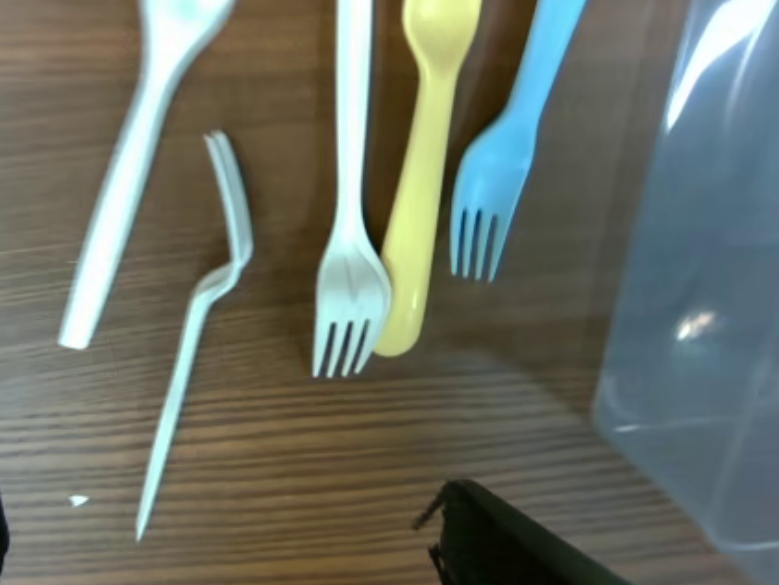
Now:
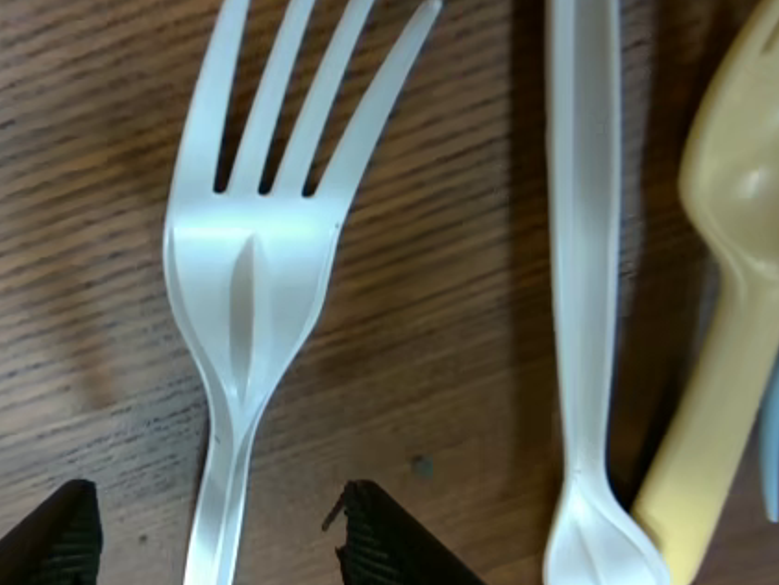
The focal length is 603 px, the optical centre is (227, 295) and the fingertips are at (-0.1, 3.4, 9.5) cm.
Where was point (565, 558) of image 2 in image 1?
[332, 274]
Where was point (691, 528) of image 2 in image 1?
[411, 272]
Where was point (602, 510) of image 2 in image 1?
[357, 242]
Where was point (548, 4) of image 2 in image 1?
out of view
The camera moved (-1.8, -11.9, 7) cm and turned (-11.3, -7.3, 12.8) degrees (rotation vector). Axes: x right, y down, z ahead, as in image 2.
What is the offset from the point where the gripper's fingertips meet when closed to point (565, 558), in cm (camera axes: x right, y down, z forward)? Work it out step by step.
Same point in image 1: (332, 274)
Lens distortion: small
Without the rotation = (332, 274) rotated by (11.3, 7.3, -12.8) degrees = (396, 117)
Disparity in y = 117 - 558 = -441 px
Pixels from centre = 117 - 295 = -178 px
Depth = (focal length × move down - pixels from centre × move ahead) / disparity = (603 × (-11.9) - (-178) × 7) / (-441) = (-7175.7 - (-1246)) / (-441) = -5929.7 / (-441) = 13.4 cm
Right of the camera = (x - centre x) × depth / focal length = (565 - 227) × 13.4 / 603 = 7.5 cm
Down from the camera = (y - centre y) × depth / focal length = (558 - 295) × 13.4 / 603 = 5.8 cm
From the fingertips = (right, down, depth) - fingertips = (7.5, 5.8, 13.4) - (-0.1, 3.4, 9.5) = (7.6, 2.4, 3.9) cm
Between the fingers? no
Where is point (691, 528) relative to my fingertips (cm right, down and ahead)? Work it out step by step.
Same point in image 1: (411, 272)
Lens distortion: small
Without the rotation = (411, 272) rotated by (11.3, 7.3, -12.8) degrees = (482, 94)
Disparity in y = 94 - 528 = -434 px
Pixels from centre = 94 - 295 = -201 px
Depth = (focal length × move down - pixels from centre × move ahead) / disparity = (603 × (-11.9) - (-201) × 7) / (-434) = (-7175.7 - (-1407)) / (-434) = -5768.7 / (-434) = 13.3 cm
Right of the camera ≈ 10.4 cm
Down from the camera ≈ 5.2 cm
From the fingertips = (right, down, depth) - fingertips = (10.4, 5.2, 13.3) - (-0.1, 3.4, 9.5) = (10.5, 1.8, 3.8) cm
Between the fingers? no
